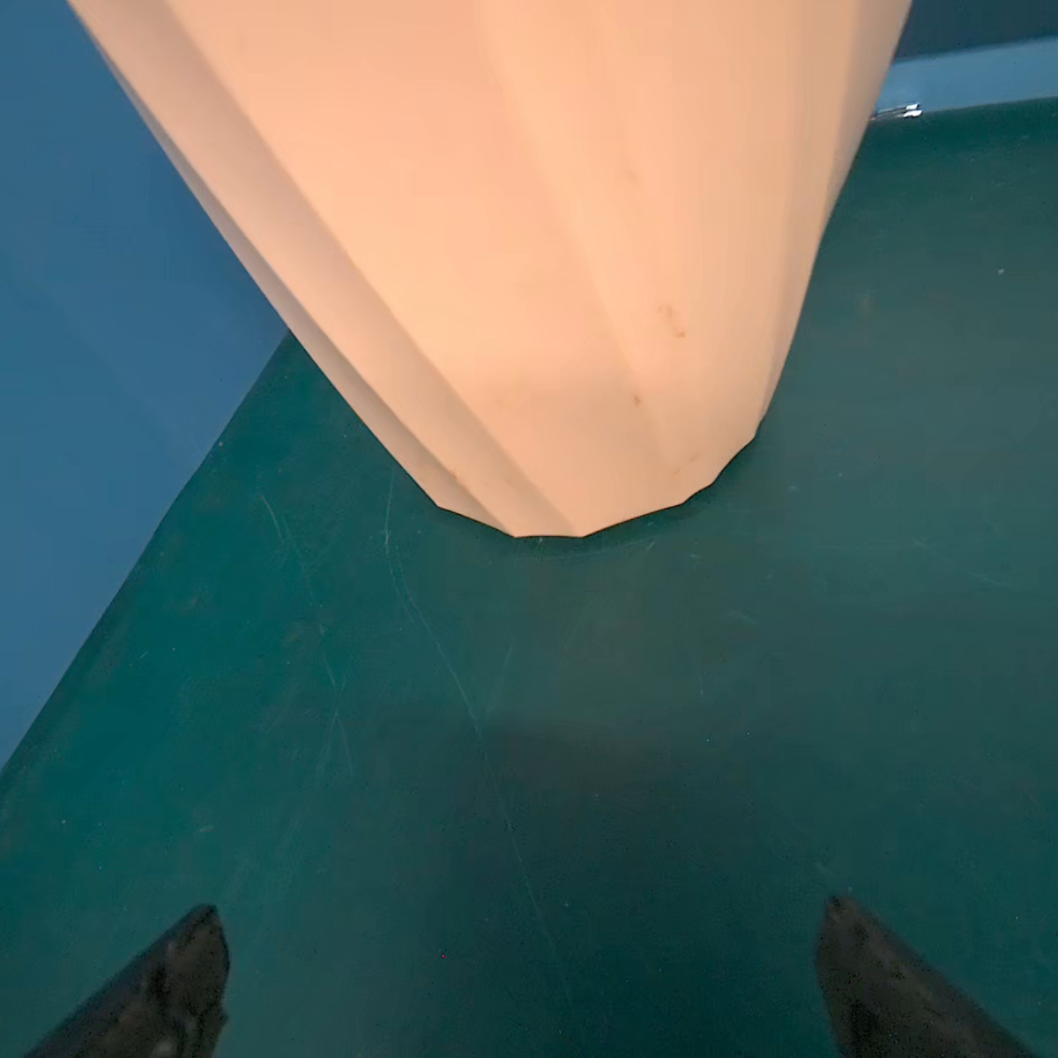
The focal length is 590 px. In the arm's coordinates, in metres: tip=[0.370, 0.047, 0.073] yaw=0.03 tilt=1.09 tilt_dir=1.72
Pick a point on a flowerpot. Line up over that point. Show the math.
Flowerpot: at (509, 228)
Spot straight below the gripper: (579, 918)
Error right in the image ≈ 0.009 m (as if seen from straight overhead; perspective puts the point's pixel left of the landing spot)
Error up in the image ≈ 0.089 m
Image right, in the arm's axes = (cos(yaw), sin(yaw)) = (cos(0.03), sin(0.03)) = (1.000, 0.030)
Image up, in the arm's axes = (-sin(yaw), cos(yaw)) = (-0.030, 1.000)
Move = error right × image right + error up × image up = 0.009 × (1.000, 0.030) + 0.089 × (-0.030, 1.000) = (0.006, 0.089) m
Goal = tip + move = (0.370, 0.047) + (0.006, 0.089) = (0.376, 0.136) m
Distance to move = √(0.006² + 0.089²) = 0.089 m
Already lined up (within 0.02 m)? 0.089 ≥ 0.02, so no
